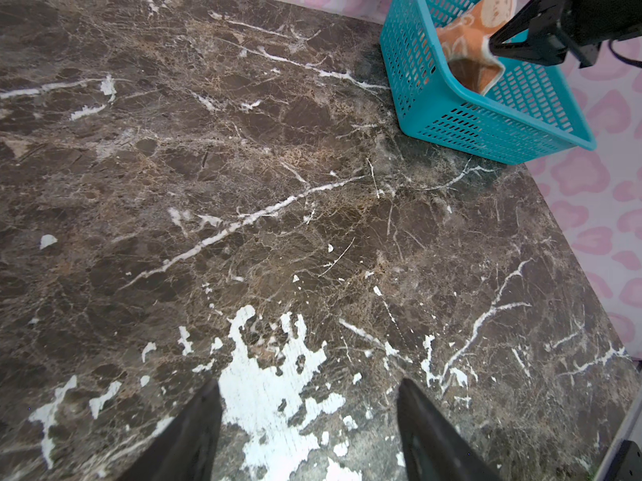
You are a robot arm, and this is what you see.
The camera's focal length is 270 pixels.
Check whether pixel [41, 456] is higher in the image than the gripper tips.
no
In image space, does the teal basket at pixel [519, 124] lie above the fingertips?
yes
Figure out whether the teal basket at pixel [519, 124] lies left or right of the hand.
right
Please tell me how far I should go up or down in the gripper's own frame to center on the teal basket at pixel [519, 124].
5.5 centimetres up
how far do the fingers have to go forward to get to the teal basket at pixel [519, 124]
32.4 centimetres
